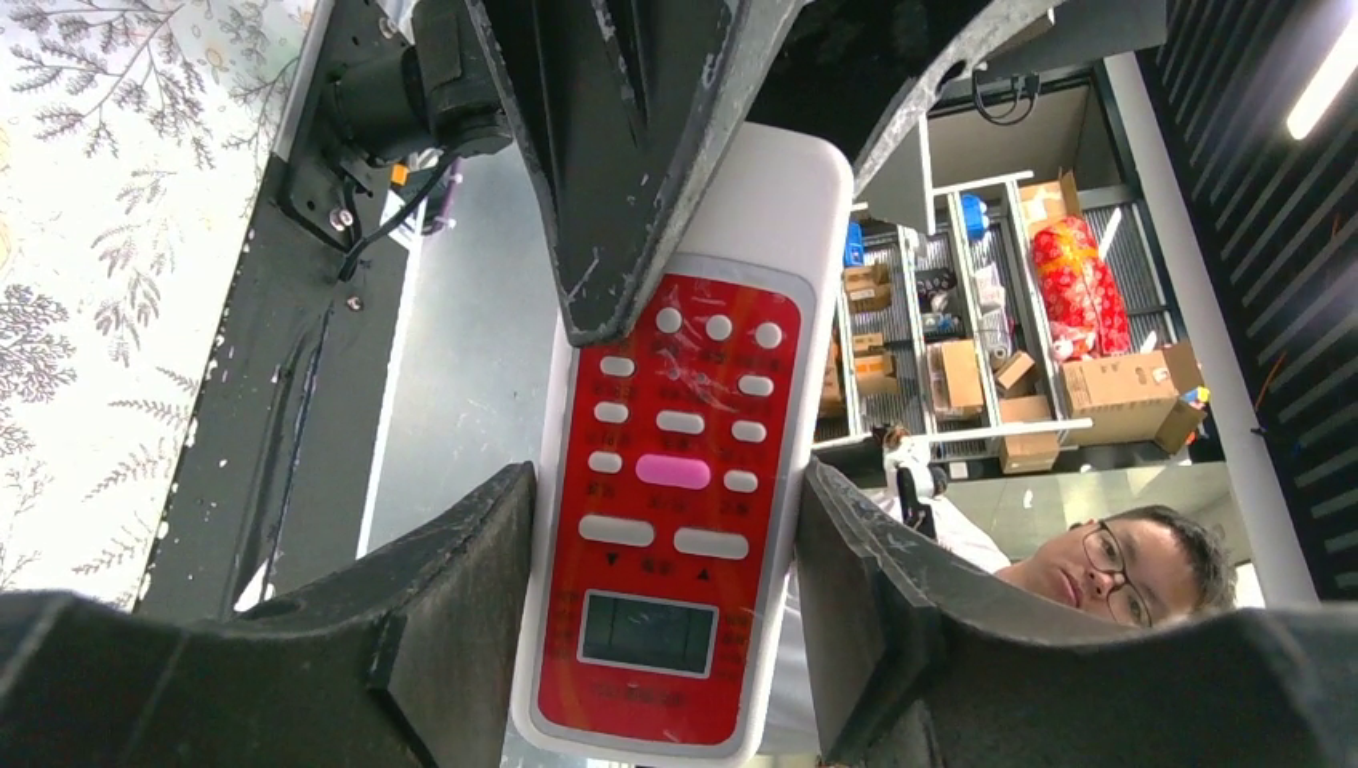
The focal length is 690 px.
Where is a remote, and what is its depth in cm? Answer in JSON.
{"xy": [681, 404], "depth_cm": 13.1}
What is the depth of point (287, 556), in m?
0.380
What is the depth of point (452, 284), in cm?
55.8
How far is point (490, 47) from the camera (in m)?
0.119
